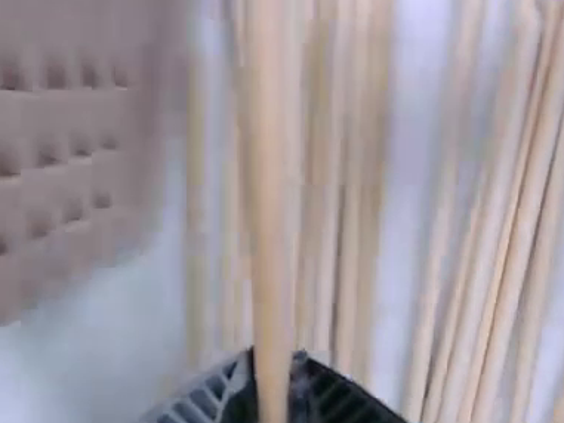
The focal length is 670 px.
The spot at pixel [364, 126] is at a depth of 0.179 metres.
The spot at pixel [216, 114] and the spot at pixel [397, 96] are 0.049 metres apart.
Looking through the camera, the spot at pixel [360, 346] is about 0.197 metres away.
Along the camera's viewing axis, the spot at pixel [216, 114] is 0.185 metres out.
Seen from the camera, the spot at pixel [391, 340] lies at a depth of 0.195 metres.
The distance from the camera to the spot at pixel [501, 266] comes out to 0.186 metres.
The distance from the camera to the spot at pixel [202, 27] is 0.179 metres.
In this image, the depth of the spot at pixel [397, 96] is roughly 0.177 metres.
